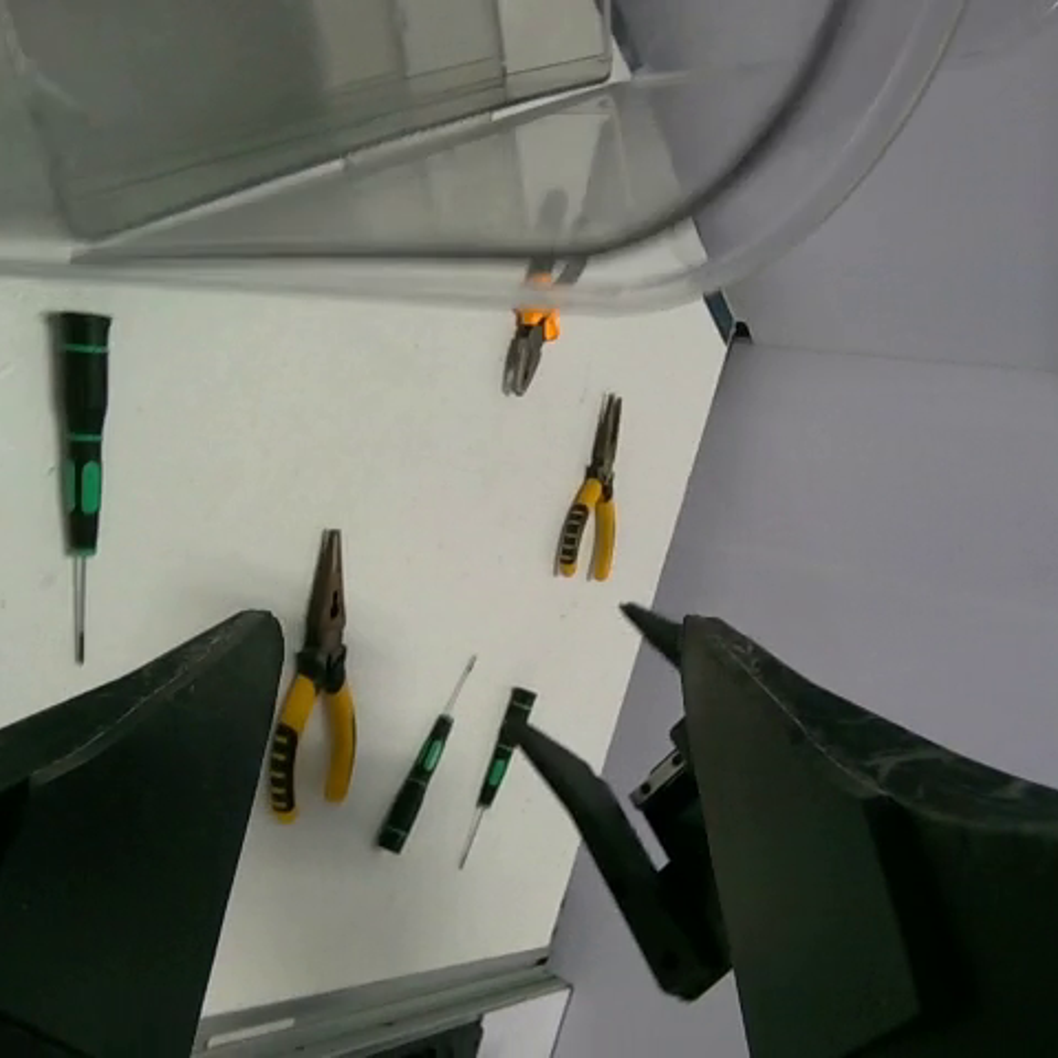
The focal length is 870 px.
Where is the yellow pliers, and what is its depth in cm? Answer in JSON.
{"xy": [320, 662], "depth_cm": 48.2}
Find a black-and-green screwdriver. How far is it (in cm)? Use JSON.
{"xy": [80, 331], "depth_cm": 33.0}
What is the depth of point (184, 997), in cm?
10.9
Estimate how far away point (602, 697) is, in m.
0.85
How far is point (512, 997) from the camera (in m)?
0.80
